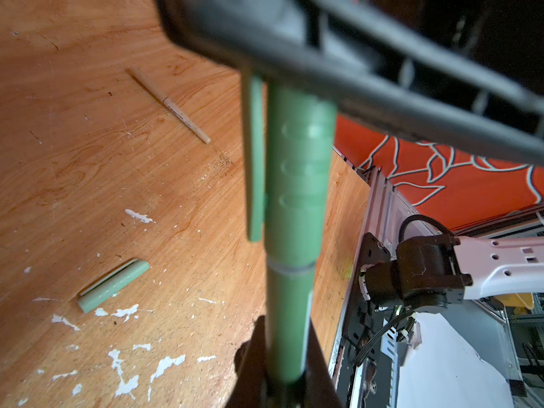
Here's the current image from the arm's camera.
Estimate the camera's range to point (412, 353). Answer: Maybe 15.3 in.
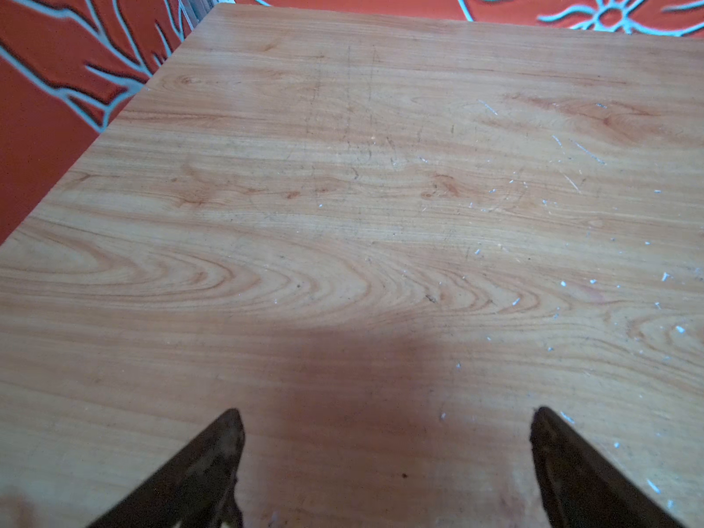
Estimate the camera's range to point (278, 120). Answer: Maybe 10.5 in.
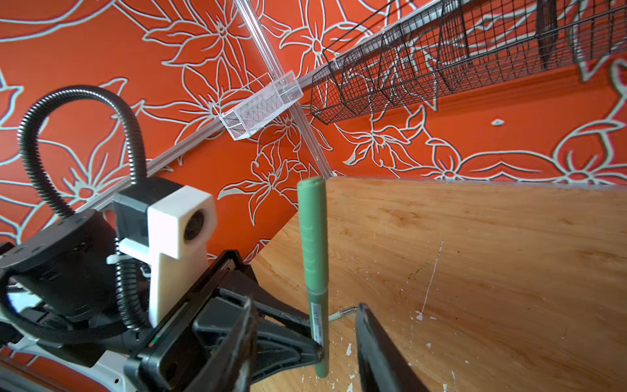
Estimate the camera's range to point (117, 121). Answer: Maybe 23.3 in.
